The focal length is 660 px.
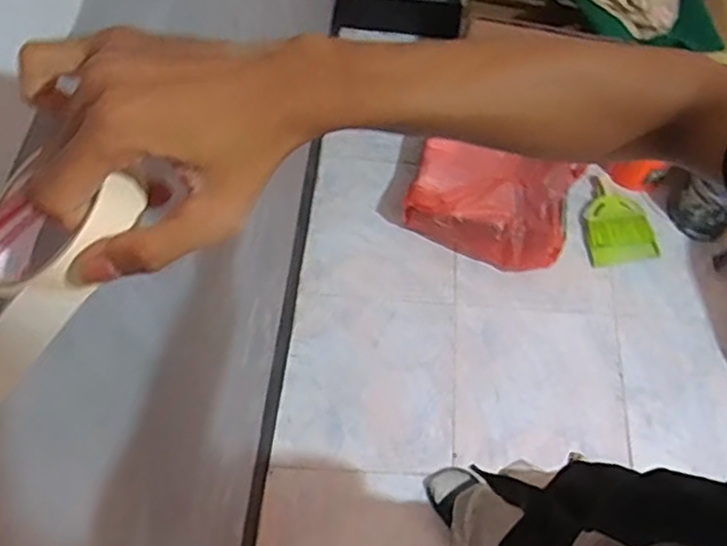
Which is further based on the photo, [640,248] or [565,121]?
[640,248]

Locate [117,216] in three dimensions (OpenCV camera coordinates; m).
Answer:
(-0.115, -0.027, 0.316)

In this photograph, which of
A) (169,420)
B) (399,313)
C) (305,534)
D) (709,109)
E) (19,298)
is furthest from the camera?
(399,313)

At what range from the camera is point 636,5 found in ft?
4.61

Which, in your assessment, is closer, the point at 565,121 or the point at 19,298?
the point at 19,298

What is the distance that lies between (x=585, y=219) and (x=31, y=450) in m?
1.33

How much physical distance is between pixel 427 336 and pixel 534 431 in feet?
1.02

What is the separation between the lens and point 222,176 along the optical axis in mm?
295

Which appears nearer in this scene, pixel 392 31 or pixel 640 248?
pixel 640 248

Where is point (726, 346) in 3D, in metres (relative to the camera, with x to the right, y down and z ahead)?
(0.847, 0.172, 1.481)

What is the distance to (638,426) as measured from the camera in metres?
1.40

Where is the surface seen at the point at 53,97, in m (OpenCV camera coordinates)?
(-0.148, -0.085, 0.323)

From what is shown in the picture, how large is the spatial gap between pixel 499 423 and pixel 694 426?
1.383 ft

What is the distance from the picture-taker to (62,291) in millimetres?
312

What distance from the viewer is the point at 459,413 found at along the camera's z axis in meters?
1.44

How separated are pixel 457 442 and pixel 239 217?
3.923ft

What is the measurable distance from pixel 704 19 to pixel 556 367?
0.87 m

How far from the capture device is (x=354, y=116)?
0.33 metres

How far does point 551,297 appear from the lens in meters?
1.53

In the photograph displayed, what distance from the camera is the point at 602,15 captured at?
144.0 cm

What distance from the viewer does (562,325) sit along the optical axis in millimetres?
1502

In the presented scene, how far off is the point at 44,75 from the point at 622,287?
1.44 metres

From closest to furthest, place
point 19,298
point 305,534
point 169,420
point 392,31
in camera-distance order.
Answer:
point 19,298 < point 169,420 < point 305,534 < point 392,31
